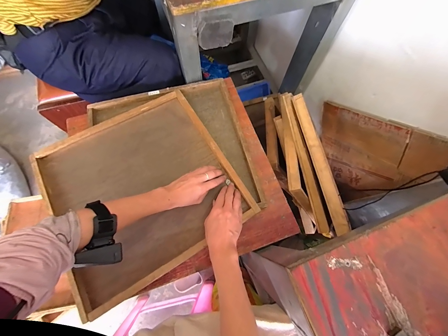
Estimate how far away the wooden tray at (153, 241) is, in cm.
46.7
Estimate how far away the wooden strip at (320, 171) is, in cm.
50.1
